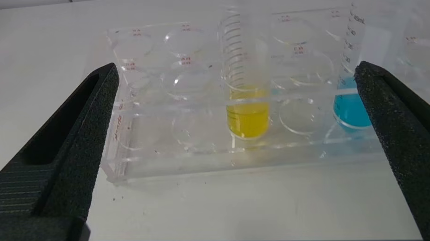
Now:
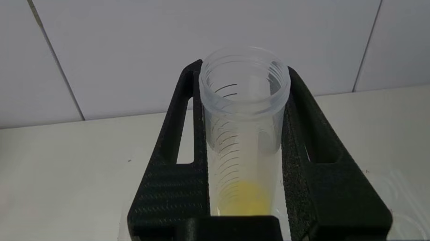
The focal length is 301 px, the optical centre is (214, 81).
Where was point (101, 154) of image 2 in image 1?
[88, 30]
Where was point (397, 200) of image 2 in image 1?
[411, 67]
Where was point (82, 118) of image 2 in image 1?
[70, 0]
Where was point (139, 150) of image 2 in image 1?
[129, 26]
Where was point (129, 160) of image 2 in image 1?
[118, 34]
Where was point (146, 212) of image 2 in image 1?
on the gripper
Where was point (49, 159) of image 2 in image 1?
[33, 34]
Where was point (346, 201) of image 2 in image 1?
on the gripper
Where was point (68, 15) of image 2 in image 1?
out of view
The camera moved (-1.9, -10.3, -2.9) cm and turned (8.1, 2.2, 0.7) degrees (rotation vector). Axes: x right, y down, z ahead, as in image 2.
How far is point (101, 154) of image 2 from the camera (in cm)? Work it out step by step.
Match in image 1: (88, 30)
Lens distortion: small
With the camera's turn undone = (88, 30) rotated by (-8.1, -2.2, -0.7) degrees = (76, 74)
Parallax in y = 74 - 154 = -80 px
Pixels from centre = 74 - 81 = -7 px
Depth = (focal length * move down - pixels from centre * move ahead) / parallax = (301 * (-10.3) - (-7) * (-2.9)) / (-80) = (-3100.3 - 20.3) / (-80) = -3120.6 / (-80) = 39.0 cm
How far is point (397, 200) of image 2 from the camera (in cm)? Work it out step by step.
Match in image 1: (411, 67)
Lens distortion: small
With the camera's turn undone = (411, 67) rotated by (-8.1, -2.2, -0.7) degrees = (395, 107)
Parallax in y = 107 - 200 = -93 px
Pixels from centre = 107 - 81 = 26 px
Depth = (focal length * move down - pixels from centre * move ahead) / parallax = (301 * (-10.3) - 26 * (-2.9)) / (-93) = (-3100.3 - (-75.4)) / (-93) = -3024.9 / (-93) = 32.5 cm
